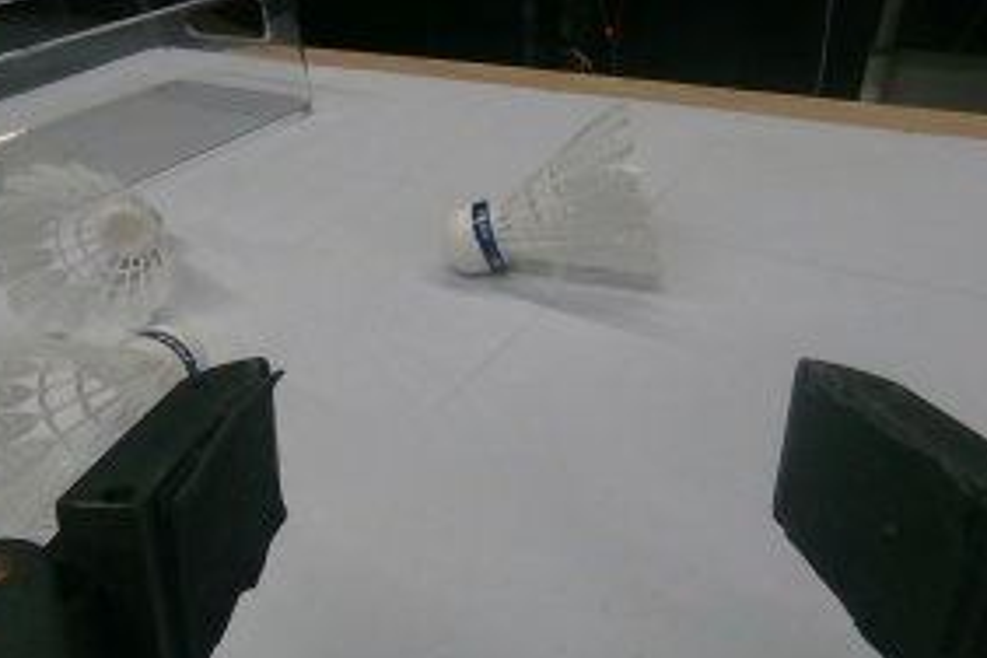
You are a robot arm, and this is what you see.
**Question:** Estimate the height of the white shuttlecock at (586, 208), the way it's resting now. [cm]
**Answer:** 5.1 cm

